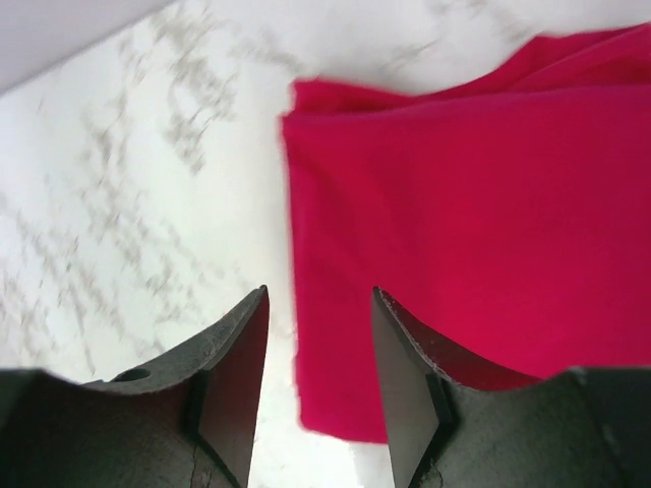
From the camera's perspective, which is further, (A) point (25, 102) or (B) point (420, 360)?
(A) point (25, 102)

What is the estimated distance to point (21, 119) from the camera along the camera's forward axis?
0.36 m

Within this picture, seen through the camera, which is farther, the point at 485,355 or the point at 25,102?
the point at 25,102

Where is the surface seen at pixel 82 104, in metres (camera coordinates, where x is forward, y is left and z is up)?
(0.341, 0.208, 0.122)

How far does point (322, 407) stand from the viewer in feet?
0.83

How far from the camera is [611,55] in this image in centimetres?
21.6

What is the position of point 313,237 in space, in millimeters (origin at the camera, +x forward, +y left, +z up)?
(236, 6, 4)

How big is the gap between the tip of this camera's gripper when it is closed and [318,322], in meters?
0.10

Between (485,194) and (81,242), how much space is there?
326 mm

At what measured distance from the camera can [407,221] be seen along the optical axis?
8.88 inches

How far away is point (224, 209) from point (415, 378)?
0.25m

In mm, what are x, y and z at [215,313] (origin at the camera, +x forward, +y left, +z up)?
(307, 84, -53)

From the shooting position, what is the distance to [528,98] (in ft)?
0.67

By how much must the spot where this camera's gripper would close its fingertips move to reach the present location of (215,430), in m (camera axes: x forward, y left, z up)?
(-0.072, 0.019, -0.015)

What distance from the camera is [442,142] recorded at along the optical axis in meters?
0.21

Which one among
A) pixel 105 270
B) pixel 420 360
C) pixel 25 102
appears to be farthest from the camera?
pixel 25 102

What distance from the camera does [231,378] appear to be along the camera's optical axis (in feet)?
0.29

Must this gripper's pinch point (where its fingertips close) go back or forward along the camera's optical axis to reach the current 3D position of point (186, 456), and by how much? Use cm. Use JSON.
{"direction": "back", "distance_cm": 8.6}

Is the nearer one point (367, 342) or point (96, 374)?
point (367, 342)

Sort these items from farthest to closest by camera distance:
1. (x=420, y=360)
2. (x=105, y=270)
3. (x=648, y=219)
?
1. (x=105, y=270)
2. (x=648, y=219)
3. (x=420, y=360)

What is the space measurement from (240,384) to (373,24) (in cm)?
25.7

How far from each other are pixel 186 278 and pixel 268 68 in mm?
171

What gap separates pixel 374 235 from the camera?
23.2 cm

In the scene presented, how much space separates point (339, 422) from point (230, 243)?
0.15m

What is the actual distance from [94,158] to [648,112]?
385mm

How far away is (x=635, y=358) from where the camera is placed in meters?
0.21

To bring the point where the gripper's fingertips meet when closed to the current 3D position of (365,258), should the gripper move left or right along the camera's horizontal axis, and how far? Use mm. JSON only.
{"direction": "right", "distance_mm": 27}
